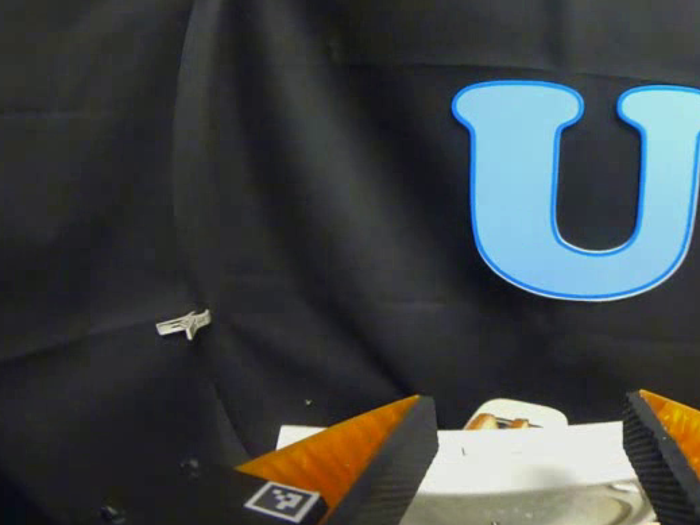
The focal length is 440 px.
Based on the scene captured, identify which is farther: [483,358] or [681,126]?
[483,358]

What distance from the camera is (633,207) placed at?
0.412 meters

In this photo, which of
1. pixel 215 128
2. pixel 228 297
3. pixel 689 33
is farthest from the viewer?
pixel 228 297

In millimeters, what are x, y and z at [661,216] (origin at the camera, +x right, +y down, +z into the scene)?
(351, -53, 395)

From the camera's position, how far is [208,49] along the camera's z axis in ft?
2.037

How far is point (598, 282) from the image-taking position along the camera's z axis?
460mm

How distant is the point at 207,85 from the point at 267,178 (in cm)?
20.8

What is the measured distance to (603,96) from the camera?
15.44 inches

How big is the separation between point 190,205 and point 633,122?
0.672 metres

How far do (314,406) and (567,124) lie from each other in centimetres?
68.1

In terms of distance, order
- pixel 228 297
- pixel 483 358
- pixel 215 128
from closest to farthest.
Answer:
1. pixel 483 358
2. pixel 215 128
3. pixel 228 297

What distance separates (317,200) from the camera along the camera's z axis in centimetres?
63.0

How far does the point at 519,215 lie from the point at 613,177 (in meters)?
0.128

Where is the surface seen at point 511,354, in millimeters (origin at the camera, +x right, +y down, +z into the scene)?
(213, 149, 555)

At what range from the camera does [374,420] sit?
0.138 meters

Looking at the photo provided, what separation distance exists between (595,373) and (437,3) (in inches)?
23.81

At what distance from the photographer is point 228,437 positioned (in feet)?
2.612

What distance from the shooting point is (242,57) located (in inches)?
24.24

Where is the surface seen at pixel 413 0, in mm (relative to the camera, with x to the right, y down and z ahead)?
(53, -389, 476)

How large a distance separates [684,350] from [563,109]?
0.387 m

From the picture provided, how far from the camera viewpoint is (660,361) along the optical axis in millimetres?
440

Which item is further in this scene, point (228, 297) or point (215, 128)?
point (228, 297)

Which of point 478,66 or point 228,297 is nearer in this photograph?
point 478,66
